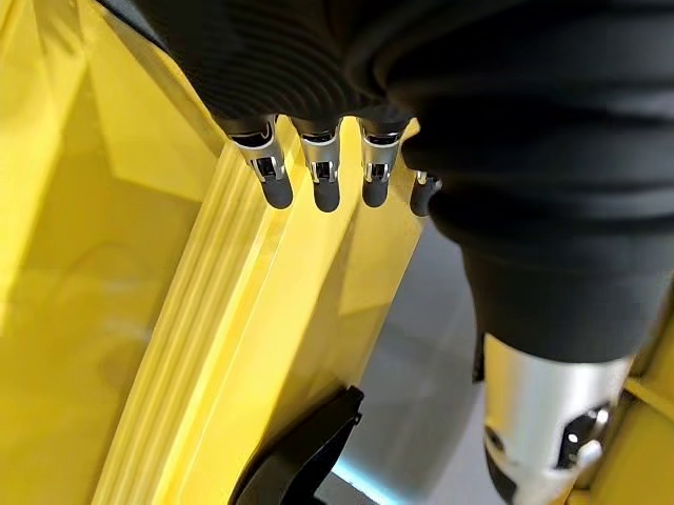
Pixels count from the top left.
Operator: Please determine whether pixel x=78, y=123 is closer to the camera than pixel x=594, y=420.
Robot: no
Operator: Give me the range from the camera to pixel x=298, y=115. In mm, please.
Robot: 91
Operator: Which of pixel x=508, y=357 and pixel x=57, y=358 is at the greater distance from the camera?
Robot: pixel x=57, y=358
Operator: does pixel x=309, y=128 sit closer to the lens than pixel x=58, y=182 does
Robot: yes
